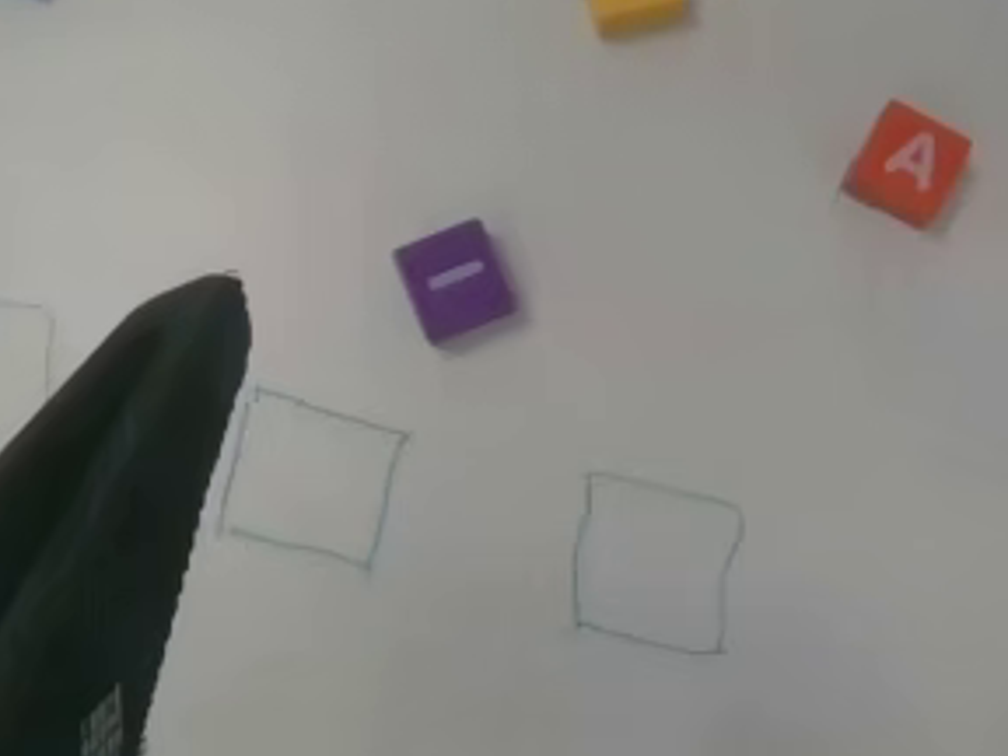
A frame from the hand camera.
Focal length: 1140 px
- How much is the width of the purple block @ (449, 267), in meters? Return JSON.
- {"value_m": 0.029}
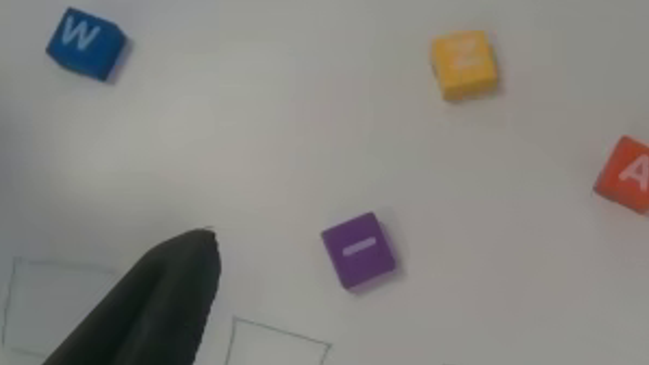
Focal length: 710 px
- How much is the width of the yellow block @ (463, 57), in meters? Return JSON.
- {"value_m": 0.032}
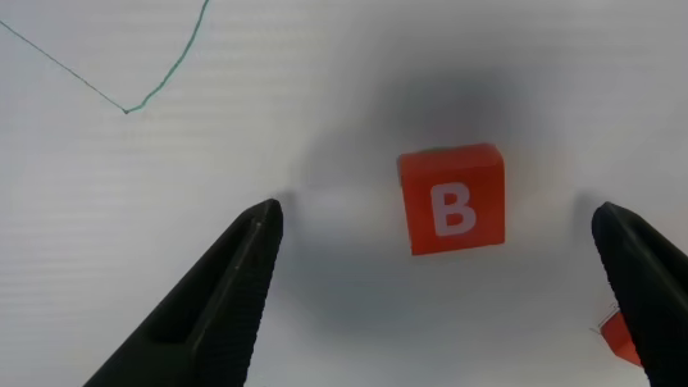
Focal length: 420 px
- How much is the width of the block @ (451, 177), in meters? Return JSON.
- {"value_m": 0.029}
